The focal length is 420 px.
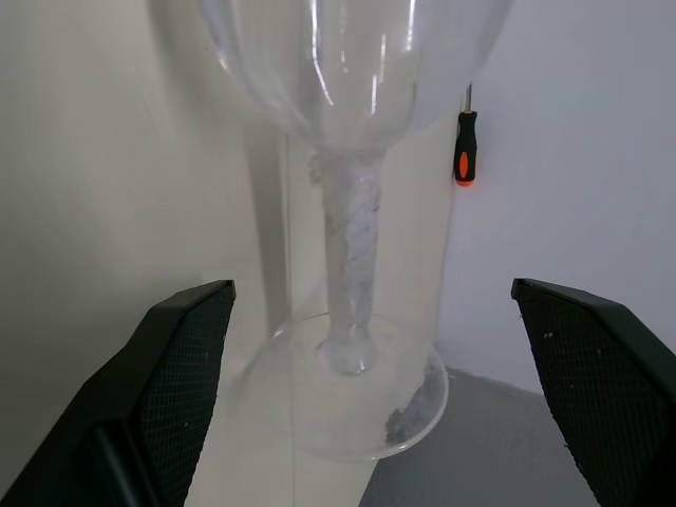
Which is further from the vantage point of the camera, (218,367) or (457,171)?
(457,171)

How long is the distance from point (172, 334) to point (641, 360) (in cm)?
7.4

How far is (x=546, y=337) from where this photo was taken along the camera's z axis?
0.288 feet

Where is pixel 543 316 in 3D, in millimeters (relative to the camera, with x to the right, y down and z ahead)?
(44, 13, 89)

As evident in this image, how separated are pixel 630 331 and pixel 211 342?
7.7 centimetres

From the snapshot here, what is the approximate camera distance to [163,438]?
6.4 cm

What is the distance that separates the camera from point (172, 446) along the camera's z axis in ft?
0.220

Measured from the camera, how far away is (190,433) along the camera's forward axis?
0.075 m

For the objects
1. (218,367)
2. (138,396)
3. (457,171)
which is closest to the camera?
(138,396)

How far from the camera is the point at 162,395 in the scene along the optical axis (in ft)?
0.209

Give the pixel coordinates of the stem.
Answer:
[351,241]

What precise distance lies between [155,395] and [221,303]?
0.114ft

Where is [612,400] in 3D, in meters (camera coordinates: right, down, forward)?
(0.046, 0.024, 0.069)

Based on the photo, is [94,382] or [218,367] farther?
[218,367]

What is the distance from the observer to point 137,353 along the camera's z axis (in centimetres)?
6.5

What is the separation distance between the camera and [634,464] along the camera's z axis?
64mm

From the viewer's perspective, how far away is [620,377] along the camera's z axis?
6.7 cm
